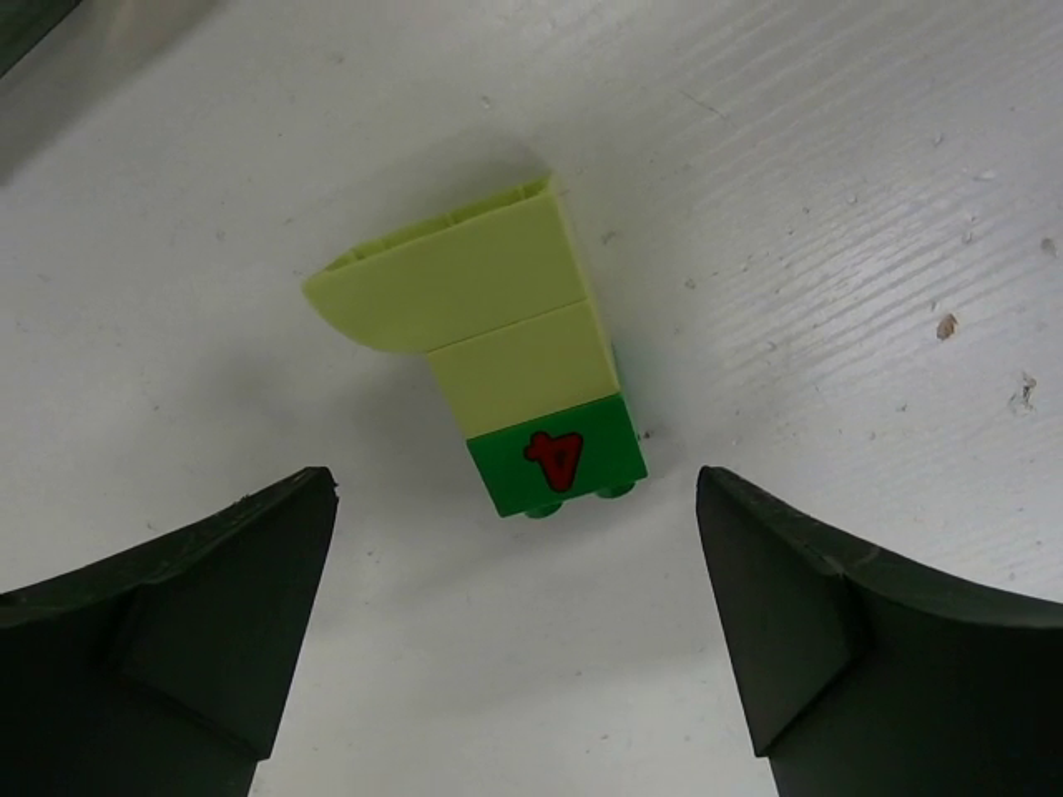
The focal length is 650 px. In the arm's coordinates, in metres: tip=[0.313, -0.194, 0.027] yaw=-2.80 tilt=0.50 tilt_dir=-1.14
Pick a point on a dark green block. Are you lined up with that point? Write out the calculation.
Dark green block: pixel (557, 457)
Spot straight below the gripper: (510, 478)
Gap right in the picture ≈ 0.012 m
Gap up in the picture ≈ 0.012 m
Picture right, in the arm's axes = (cos(yaw), sin(yaw)) = (cos(-2.80), sin(-2.80)) = (-0.942, -0.335)
Picture up, in the arm's axes = (-sin(yaw), cos(yaw)) = (0.335, -0.942)
Move = gap right × picture right + gap up × picture up = 0.012 × (-0.942, -0.335) + 0.012 × (0.335, -0.942) = (-0.007, -0.015) m
New position = tip + move = (0.313, -0.194) + (-0.007, -0.015) = (0.306, -0.209) m
Length of the move = √((-0.007)² + (-0.015)²) = 0.017 m
Lined up (within 0.02 m)? 0.017 < 0.02, so yes
